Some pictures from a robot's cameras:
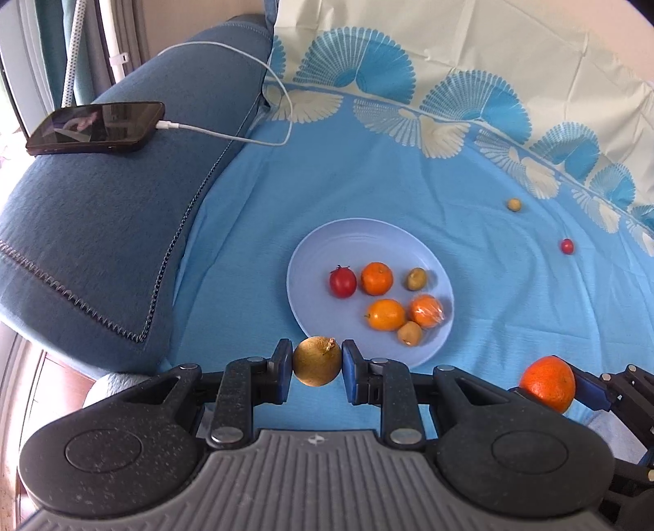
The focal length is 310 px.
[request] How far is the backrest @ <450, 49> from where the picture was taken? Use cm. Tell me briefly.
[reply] Around 46.7 centimetres.
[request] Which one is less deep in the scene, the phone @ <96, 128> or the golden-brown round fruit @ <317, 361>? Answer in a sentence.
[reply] The golden-brown round fruit is the nearer one.
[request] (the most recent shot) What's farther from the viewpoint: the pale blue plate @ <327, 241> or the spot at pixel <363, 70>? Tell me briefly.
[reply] Looks like the spot at pixel <363, 70>.
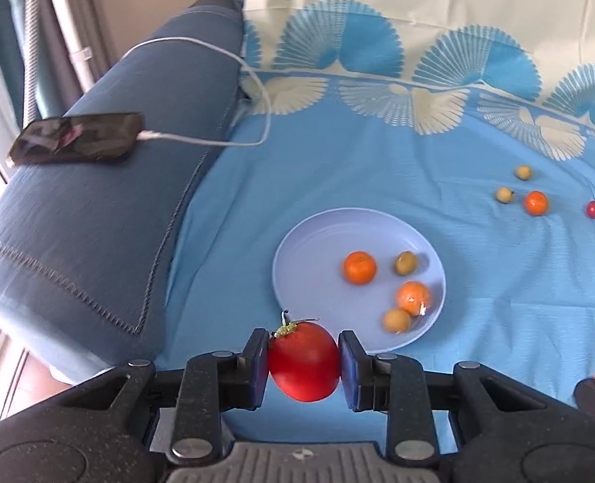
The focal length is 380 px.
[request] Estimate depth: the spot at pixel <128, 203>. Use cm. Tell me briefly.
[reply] 35.7 centimetres from the camera.
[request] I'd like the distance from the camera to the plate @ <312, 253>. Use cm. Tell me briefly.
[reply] Somewhere near 44.8 centimetres.
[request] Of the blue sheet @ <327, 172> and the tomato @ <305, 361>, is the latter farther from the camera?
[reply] no
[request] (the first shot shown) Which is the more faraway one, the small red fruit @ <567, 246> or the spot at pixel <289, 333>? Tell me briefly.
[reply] the small red fruit @ <567, 246>
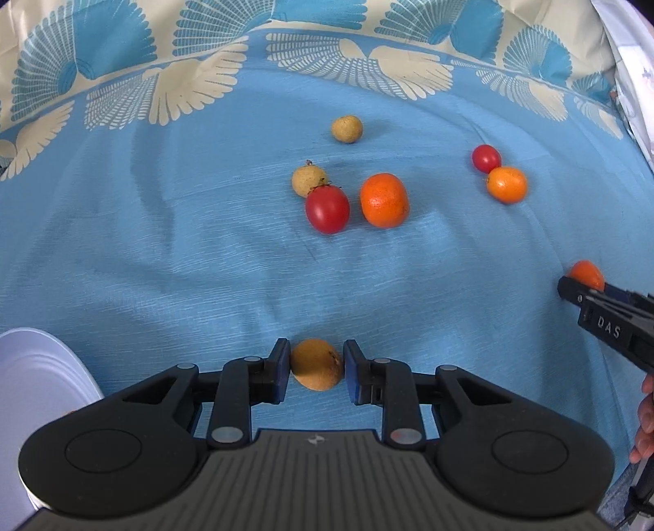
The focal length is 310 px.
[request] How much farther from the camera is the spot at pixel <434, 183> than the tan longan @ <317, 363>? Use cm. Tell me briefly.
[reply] Approximately 9.9 centimetres.
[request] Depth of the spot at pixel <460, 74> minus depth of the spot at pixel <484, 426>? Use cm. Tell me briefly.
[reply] 28.7 centimetres behind.
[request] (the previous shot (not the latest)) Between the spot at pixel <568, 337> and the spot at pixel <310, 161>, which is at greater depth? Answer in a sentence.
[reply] It would be the spot at pixel <310, 161>.
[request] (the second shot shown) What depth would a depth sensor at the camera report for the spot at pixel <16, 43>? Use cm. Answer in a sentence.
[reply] The depth is 61.9 centimetres.
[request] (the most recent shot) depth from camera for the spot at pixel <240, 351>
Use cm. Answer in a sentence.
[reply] Its depth is about 16.3 centimetres.
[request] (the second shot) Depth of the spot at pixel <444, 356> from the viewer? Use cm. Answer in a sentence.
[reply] The depth is 36.8 centimetres.
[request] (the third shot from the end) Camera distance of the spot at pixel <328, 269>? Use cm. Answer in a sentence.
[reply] It's roughly 35.2 centimetres from the lens.
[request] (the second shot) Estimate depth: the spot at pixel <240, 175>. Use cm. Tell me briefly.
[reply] 54.7 centimetres from the camera.
